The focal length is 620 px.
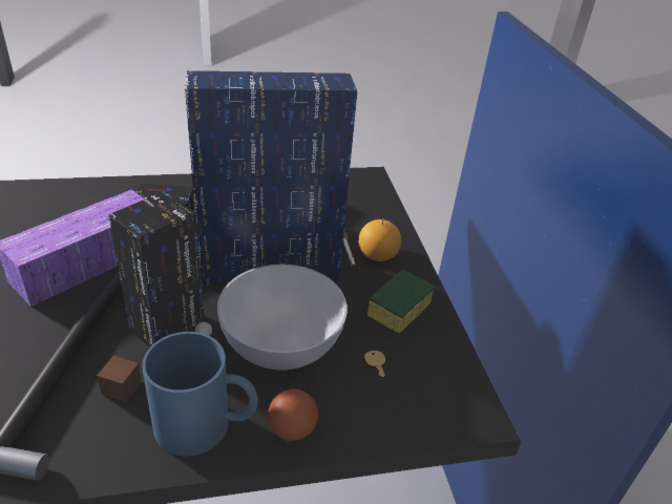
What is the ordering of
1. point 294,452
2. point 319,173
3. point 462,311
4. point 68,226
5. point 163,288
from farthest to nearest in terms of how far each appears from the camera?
1. point 462,311
2. point 68,226
3. point 319,173
4. point 163,288
5. point 294,452

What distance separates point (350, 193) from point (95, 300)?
506mm

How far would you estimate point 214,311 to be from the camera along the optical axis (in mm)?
888

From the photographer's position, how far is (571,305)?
937 millimetres

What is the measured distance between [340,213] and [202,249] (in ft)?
0.67

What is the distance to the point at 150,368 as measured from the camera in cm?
68.4

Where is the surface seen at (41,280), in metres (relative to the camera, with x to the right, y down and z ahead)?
(-0.409, 0.040, 0.861)

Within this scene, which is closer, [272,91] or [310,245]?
[272,91]

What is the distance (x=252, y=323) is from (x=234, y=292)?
0.175 ft

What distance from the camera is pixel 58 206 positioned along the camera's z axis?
3.488 ft

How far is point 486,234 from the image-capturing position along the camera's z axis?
121.2 centimetres

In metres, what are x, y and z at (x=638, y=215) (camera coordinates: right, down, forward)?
(0.382, -0.046, 0.778)

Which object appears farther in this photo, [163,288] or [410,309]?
[410,309]

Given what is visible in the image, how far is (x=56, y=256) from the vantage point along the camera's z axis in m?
0.86

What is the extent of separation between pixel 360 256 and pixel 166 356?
1.319ft

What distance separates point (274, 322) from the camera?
0.87 m

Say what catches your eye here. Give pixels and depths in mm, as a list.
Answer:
- key (375, 361): 829 mm
- box (159, 267): 742 mm
- ball (293, 415): 692 mm
- sponge (400, 300): 880 mm

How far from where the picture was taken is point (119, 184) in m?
1.13
